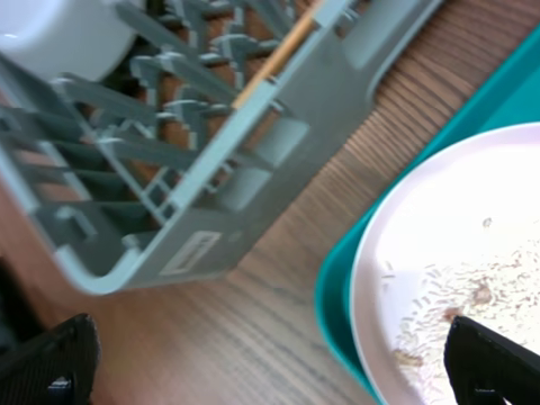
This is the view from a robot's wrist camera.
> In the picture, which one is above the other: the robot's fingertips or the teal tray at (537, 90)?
the teal tray at (537, 90)
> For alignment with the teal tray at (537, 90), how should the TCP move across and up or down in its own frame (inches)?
right: 5.7 in, then up: 1.7 in
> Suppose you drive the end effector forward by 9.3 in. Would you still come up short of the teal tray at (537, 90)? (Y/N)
N
